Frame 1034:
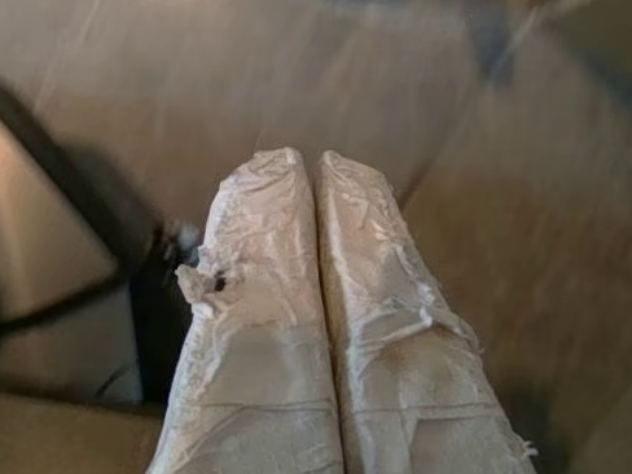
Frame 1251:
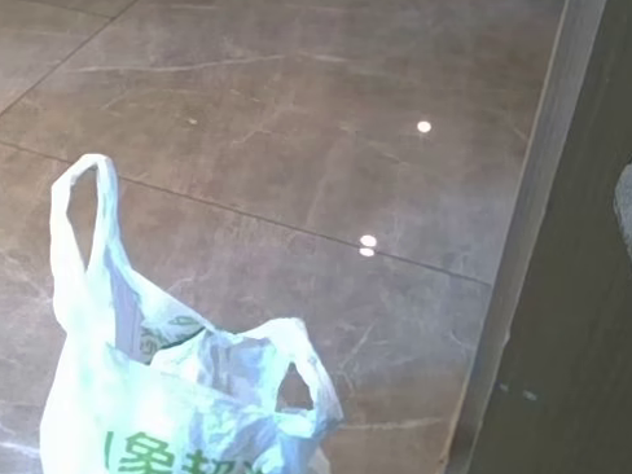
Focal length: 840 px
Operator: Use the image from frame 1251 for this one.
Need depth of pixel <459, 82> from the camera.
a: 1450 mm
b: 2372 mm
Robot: a
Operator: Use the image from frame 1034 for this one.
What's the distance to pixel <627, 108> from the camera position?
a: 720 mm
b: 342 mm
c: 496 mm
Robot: a
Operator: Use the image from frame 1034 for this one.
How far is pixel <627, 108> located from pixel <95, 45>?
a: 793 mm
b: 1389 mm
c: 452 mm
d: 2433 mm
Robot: c
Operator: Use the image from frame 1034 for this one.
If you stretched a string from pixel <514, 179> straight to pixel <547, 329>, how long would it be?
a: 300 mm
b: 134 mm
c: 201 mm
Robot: b
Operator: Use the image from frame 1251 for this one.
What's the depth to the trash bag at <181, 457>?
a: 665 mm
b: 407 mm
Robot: a
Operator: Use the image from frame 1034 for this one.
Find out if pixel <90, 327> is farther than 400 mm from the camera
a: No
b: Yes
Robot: b
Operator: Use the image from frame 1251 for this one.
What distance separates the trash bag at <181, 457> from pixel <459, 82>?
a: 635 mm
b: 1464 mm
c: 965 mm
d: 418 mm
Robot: c
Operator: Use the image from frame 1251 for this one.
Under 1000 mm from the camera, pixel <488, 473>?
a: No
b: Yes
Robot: b
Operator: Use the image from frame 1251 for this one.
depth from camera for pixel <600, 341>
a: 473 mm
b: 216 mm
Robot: a
